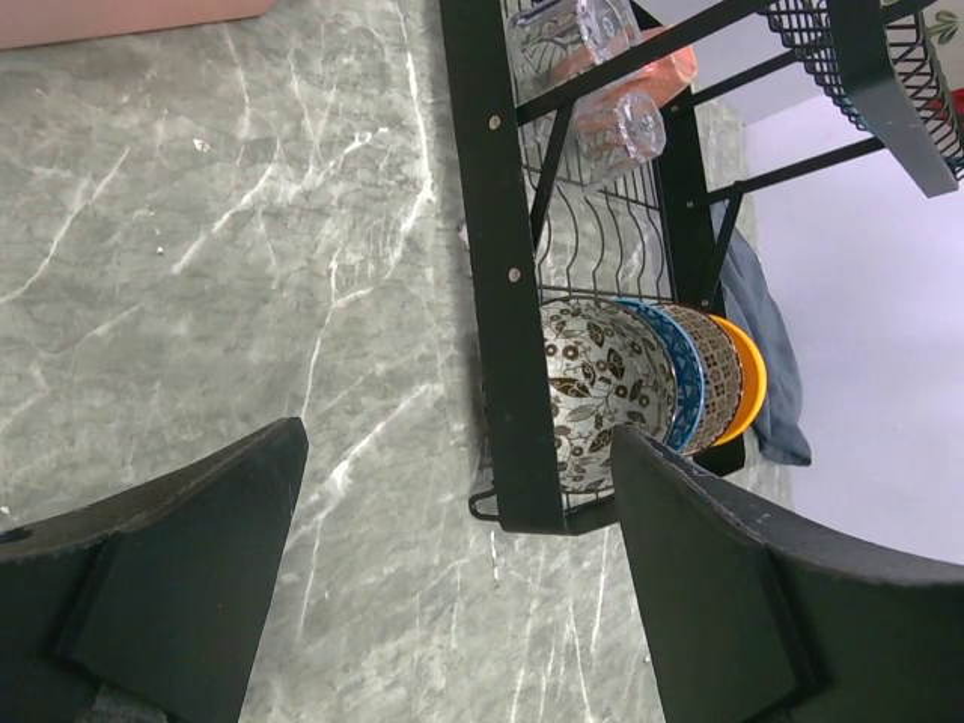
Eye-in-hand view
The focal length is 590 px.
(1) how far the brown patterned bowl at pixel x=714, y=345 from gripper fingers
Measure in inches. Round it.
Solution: 12 inches
